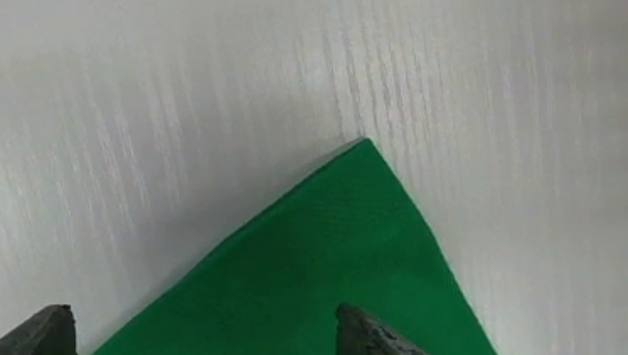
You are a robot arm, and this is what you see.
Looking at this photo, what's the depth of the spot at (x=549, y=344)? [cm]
18.7
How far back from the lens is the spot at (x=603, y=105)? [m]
0.179
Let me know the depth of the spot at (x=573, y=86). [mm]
177
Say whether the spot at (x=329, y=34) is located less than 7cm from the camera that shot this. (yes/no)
No
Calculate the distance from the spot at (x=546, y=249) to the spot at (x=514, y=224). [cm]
1.0
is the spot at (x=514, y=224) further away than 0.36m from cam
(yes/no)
No
